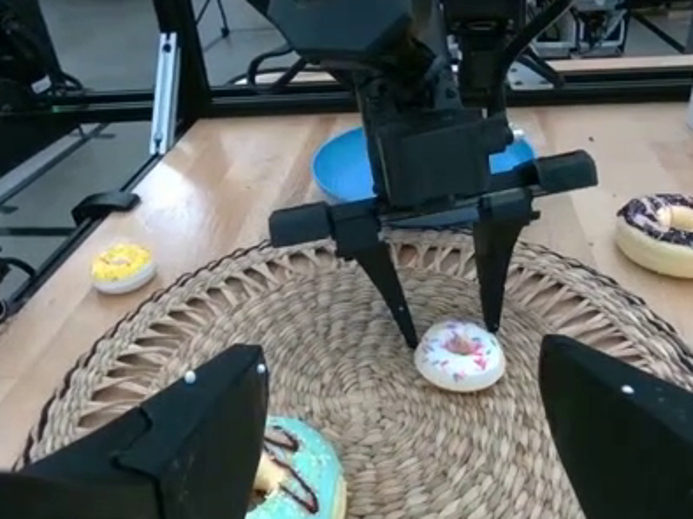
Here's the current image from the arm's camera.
- fingertip-to-small pale donut near (459, 354) lateral offset (centimetres; use signs: + is left): -4
